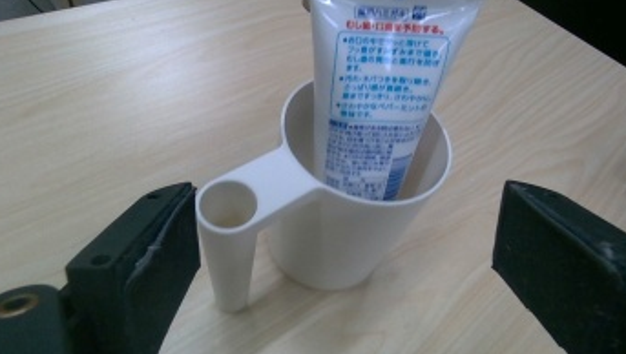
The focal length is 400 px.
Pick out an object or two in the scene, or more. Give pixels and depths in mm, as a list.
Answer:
- white cup (351, 225): 158 mm
- white toothpaste tube (384, 77): 147 mm
- handle (236, 234): 130 mm

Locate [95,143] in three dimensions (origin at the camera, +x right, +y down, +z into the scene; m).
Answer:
(-0.144, -0.022, 0.260)

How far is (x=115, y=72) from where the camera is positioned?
0.991 feet

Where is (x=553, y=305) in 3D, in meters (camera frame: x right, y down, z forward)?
(0.047, 0.025, 0.077)

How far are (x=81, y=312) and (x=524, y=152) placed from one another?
1.114 feet

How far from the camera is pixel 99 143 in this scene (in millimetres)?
261

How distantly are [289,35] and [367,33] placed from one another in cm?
24.5

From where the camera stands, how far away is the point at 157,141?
0.270m

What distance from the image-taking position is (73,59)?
0.303 meters

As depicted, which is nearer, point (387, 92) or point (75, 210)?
point (387, 92)

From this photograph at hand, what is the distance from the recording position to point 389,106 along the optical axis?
5.94 inches

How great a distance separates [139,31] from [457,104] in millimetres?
281

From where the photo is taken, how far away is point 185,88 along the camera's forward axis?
304mm

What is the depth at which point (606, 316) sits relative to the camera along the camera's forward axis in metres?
0.065

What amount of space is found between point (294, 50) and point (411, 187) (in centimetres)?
20.8

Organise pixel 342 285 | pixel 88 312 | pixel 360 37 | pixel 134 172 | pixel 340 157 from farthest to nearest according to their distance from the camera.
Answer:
pixel 134 172 → pixel 342 285 → pixel 340 157 → pixel 360 37 → pixel 88 312

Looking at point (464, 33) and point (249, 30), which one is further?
point (249, 30)

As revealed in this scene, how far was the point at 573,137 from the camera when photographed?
348mm
